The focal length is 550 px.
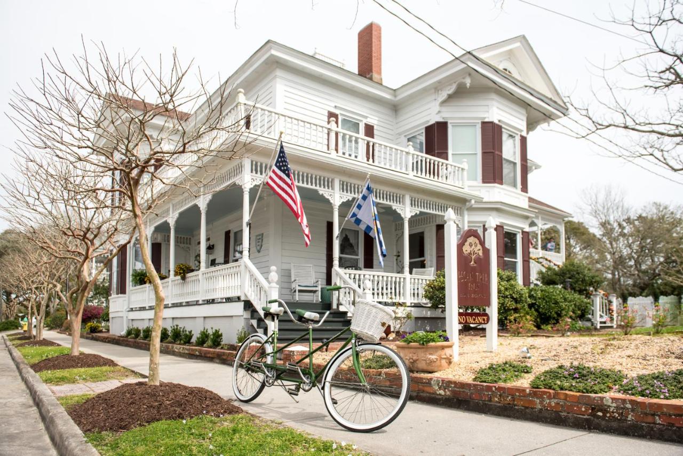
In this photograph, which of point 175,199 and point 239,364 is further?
point 175,199

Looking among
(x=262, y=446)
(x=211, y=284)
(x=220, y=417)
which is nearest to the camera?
(x=262, y=446)

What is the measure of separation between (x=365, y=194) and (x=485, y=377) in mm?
7280

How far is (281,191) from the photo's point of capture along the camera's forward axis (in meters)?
11.4

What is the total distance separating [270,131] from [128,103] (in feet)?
22.0

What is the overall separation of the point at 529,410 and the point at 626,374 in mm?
1254

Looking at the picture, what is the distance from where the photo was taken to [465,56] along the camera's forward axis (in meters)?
17.1

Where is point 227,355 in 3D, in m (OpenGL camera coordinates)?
(-2.26, -2.51, -10.94)

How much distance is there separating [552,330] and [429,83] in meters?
8.46

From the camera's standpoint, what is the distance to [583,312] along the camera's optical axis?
16984 mm

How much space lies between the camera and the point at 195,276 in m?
14.6

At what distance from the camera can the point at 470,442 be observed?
478 centimetres

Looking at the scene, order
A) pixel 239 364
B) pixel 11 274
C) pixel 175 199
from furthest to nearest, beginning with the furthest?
pixel 11 274, pixel 175 199, pixel 239 364

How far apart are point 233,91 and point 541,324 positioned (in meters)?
12.0

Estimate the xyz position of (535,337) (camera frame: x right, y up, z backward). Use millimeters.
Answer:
(4246, -2389, -12125)

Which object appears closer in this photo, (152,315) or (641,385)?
(641,385)

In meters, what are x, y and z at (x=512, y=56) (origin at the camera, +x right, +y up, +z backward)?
(6.04, 6.04, -19.55)

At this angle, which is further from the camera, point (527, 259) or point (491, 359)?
point (527, 259)

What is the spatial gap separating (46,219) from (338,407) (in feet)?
40.7

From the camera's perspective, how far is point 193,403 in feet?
18.2

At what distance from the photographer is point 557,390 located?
5.57m

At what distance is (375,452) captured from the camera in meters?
4.36

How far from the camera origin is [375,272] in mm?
13984
